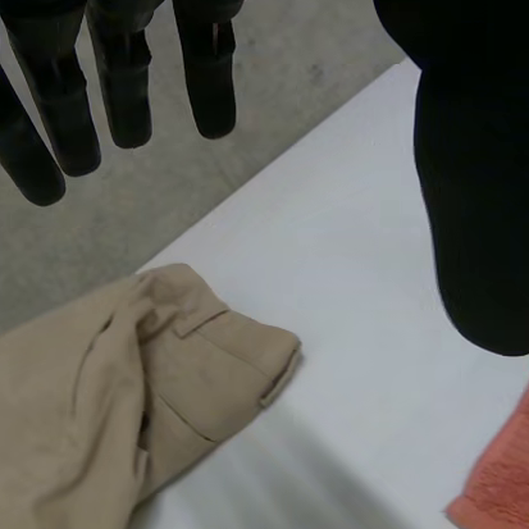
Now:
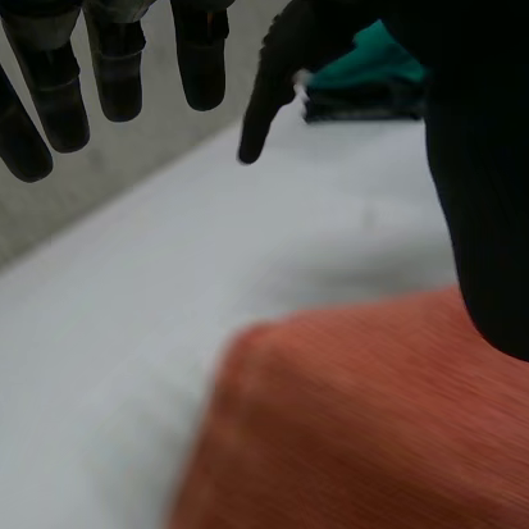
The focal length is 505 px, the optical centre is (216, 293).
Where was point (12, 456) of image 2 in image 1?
[367, 320]
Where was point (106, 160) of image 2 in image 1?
[327, 73]
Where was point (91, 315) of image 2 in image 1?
[382, 205]
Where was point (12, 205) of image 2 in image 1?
[244, 126]
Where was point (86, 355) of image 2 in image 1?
[401, 236]
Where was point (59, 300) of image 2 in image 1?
[330, 200]
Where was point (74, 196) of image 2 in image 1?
[298, 113]
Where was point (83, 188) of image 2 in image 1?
[306, 104]
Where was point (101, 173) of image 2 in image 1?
[322, 87]
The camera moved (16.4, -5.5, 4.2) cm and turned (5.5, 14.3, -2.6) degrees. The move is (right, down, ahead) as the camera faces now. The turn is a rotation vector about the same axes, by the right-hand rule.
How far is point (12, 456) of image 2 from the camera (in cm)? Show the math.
Match in image 1: (367, 320)
Lens distortion: small
Corrected for the turn = (367, 320) rotated by (-5.5, -14.3, 2.6) degrees = (235, 371)
Disparity in x = 235 − 12 = 223 px
Pixels from centre = 235 − 216 = 19 px
Depth = (focal length × move right − pixels from centre × move ahead) ÷ disparity = (505 × 16.4 − 19 × 4.2) ÷ 223 = (8282 − 79.8) ÷ 223 = 8202.2 ÷ 223 = 36.8 cm
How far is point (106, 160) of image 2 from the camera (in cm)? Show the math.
Match in image 1: (327, 73)
Lens distortion: small
Corrected for the turn = (327, 73) rotated by (-5.5, -14.3, 2.6) degrees = (206, 135)
Disparity in x = 206 − 106 = 100 px
Pixels from centre = 206 − 216 = -10 px
Depth = (focal length × move right − pixels from centre × move ahead) ÷ disparity = (505 × 16.4 − (-10) × 4.2) ÷ 100 = (8282 − (-42)) ÷ 100 = 8324 ÷ 100 = 83.2 cm
